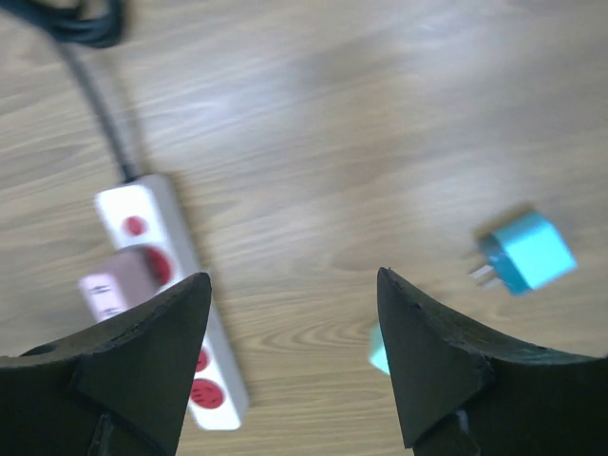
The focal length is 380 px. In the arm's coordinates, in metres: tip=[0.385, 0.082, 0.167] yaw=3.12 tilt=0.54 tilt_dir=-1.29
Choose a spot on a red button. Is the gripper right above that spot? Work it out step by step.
Red button: pixel (134, 225)
Going straight down, the gripper lands at: (332, 191)
Error right in the picture ~ -0.147 m
Error up in the picture ~ -0.023 m
Picture right, in the arm's axes = (cos(yaw), sin(yaw)) = (cos(3.12), sin(3.12)) = (-1.000, 0.022)
Picture up, in the arm's axes = (-sin(yaw), cos(yaw)) = (-0.022, -1.000)
Move = error right * picture right + error up * picture up = -0.147 * (-1.000, 0.022) + (-0.023) * (-0.022, -1.000) = (0.148, 0.020) m
Goal = tip + move = (0.385, 0.082) + (0.148, 0.020) = (0.533, 0.102) m
Distance to move = sqrt(0.148**2 + 0.020**2) = 0.149 m
Lined up (within 0.02 m)? 0.149 >= 0.02, so no
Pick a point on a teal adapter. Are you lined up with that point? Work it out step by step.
Teal adapter: pixel (526, 252)
Going straight down, the gripper lands at: (332, 191)
Error right in the picture ~ 0.130 m
Error up in the picture ~ -0.030 m
Picture right, in the arm's axes = (cos(yaw), sin(yaw)) = (cos(3.12), sin(3.12)) = (-1.000, 0.022)
Picture up, in the arm's axes = (-sin(yaw), cos(yaw)) = (-0.022, -1.000)
Move = error right * picture right + error up * picture up = 0.130 * (-1.000, 0.022) + (-0.030) * (-0.022, -1.000) = (-0.129, 0.033) m
Goal = tip + move = (0.385, 0.082) + (-0.129, 0.033) = (0.256, 0.115) m
Distance to move = sqrt((-0.129)**2 + 0.033**2) = 0.133 m
Lined up (within 0.02 m)? 0.133 >= 0.02, so no
